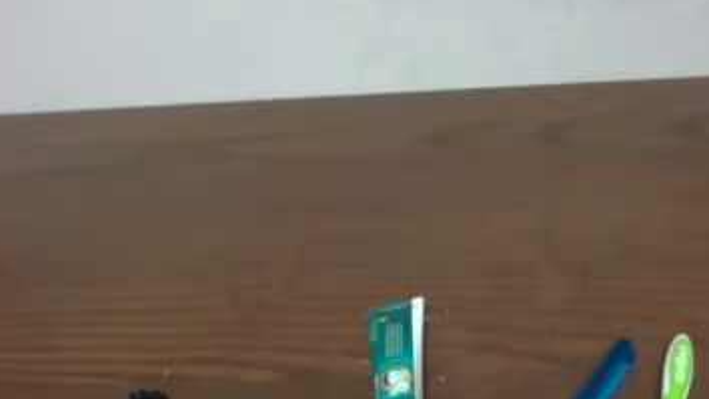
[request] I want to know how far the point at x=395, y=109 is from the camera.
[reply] Approx. 0.593 metres
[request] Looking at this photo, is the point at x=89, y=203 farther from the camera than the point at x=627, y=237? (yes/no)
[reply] Yes
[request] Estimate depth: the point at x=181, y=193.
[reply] Approx. 0.518 metres
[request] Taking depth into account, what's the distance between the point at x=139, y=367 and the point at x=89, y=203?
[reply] Approx. 0.201 metres
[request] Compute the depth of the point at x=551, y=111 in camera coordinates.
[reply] Approx. 0.547 metres
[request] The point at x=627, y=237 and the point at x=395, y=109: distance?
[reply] Approx. 0.268 metres
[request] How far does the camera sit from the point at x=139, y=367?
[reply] Approx. 0.365 metres
